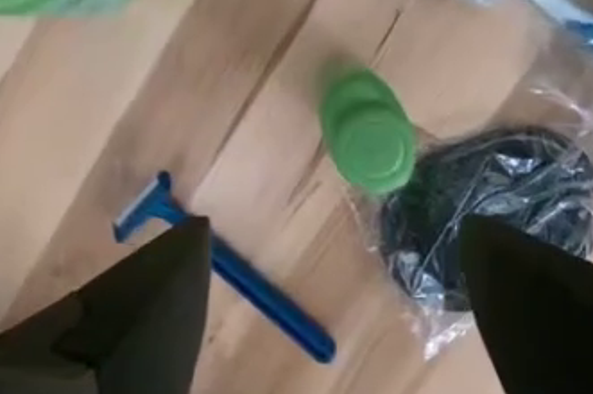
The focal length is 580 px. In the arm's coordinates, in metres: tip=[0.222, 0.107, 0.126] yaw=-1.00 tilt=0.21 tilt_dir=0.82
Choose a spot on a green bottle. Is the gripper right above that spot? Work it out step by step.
Green bottle: at (368, 131)
Where the gripper would land: (340, 180)
Error right in the image: about 0.007 m
Error up in the image: about 0.012 m
Image right, in the arm's axes = (cos(yaw), sin(yaw)) = (cos(-1.00), sin(-1.00)) = (0.540, -0.841)
Image up, in the arm's axes = (-sin(yaw), cos(yaw)) = (0.841, 0.540)
Move = error right * image right + error up * image up = 0.007 * (0.540, -0.841) + 0.012 * (0.841, 0.540) = (0.014, 0.001) m
Target = tip + move = (0.222, 0.107) + (0.014, 0.001) = (0.236, 0.108) m
Distance to move = sqrt(0.014^2 + 0.001^2) = 0.014 m
Lined up (within 0.02 m)? 0.014 < 0.02, so yes
